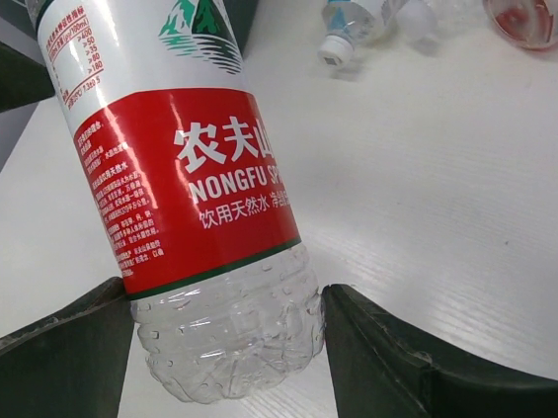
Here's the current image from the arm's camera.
Q1. If a crop box centered on the bottle located at column 142, row 54 were slid until it was centered on the white cap located at column 337, row 48, would it slide right or left?
A1. right

Q2. Would the white cap located at column 337, row 48 need a longer hook than the bottle located at column 142, row 54 to pull it in to the camera?
A2. yes

Q3. If you scanned the image starting at its right edge, which would you reach last, the white cap located at column 337, row 48 or the bottle located at column 142, row 54?
A3. the bottle

Q4. Pulled directly away from the camera, would the bottle located at column 142, row 54 lead the way ahead of the white cap located at column 337, row 48?
A4. no

